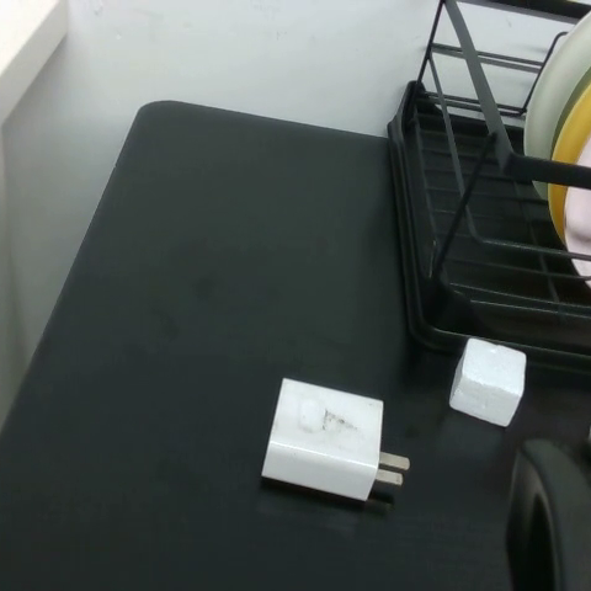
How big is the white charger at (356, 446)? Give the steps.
True size: about 7.1 cm
Opposite edges: (273, 427), (407, 458)
Size in the image = sqrt((407 - 273)^2 + (458 - 427)^2) = 138 px
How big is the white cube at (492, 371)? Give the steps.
True size: about 4.5 cm
Opposite edges: (477, 418), (501, 346)
Size in the image = sqrt((501 - 477)^2 + (418 - 346)^2) = 76 px
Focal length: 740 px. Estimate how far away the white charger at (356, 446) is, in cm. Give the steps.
Depth = focal length * true size / size in the image = 740 * 7.1 / 138 = 38.1 cm
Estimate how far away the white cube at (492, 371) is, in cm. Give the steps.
Depth = focal length * true size / size in the image = 740 * 4.5 / 76 = 43.8 cm
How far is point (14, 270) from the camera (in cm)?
79.4
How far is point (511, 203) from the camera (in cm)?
60.7
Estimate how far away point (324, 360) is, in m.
0.440
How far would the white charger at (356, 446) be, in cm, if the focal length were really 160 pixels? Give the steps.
Depth = focal length * true size / size in the image = 160 * 7.1 / 138 = 8.2 cm
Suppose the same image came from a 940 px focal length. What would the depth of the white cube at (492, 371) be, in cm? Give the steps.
Depth = focal length * true size / size in the image = 940 * 4.5 / 76 = 55.7 cm
